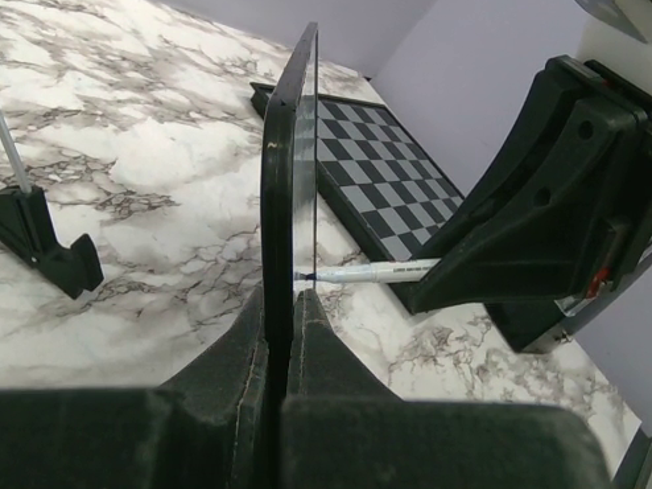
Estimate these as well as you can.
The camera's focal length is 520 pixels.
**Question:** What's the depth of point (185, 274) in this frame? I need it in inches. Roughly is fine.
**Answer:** That's 14 inches.

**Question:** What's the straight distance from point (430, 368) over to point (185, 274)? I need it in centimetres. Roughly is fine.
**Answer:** About 24 centimetres apart.

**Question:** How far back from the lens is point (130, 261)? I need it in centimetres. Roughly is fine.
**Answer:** About 33 centimetres.

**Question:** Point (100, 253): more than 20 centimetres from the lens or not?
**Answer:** Yes.

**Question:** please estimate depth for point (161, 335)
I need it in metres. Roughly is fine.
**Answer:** The depth is 0.31 metres.

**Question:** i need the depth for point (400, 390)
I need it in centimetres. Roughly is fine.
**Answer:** Its depth is about 43 centimetres.

